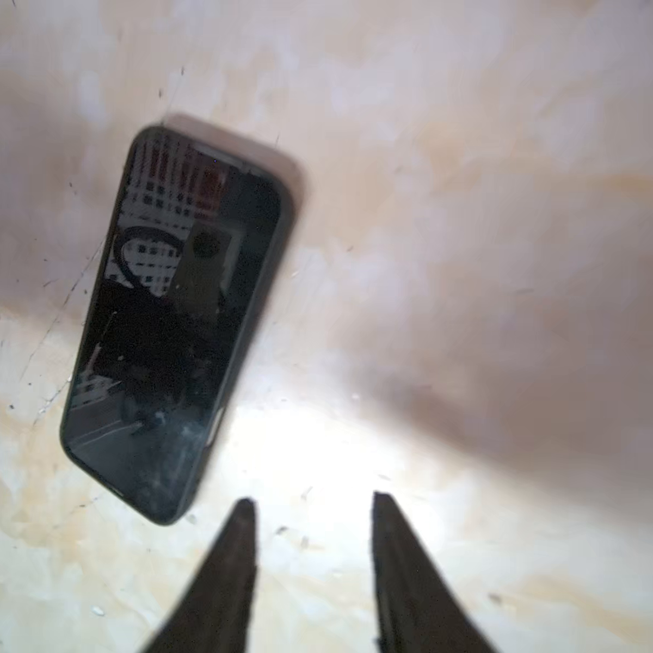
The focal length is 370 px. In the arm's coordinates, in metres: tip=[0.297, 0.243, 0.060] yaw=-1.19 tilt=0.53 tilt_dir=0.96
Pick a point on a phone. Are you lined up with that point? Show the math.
Phone: pixel (176, 323)
Spot straight below the gripper: (351, 452)
Gap right in the picture: about -0.072 m
Gap up in the picture: about 0.047 m
Picture right, in the arm's axes = (cos(yaw), sin(yaw)) = (cos(-1.19), sin(-1.19)) = (0.372, -0.928)
Picture up, in the arm's axes = (-sin(yaw), cos(yaw)) = (0.928, 0.372)
Move = gap right * picture right + gap up * picture up = -0.072 * (0.372, -0.928) + 0.047 * (0.928, 0.372) = (0.017, 0.084) m
Goal = tip + move = (0.297, 0.243) + (0.017, 0.084) = (0.314, 0.327) m
Length of the move = sqrt(0.017^2 + 0.084^2) = 0.086 m
Lined up (within 0.02 m)? 0.086 >= 0.02, so no
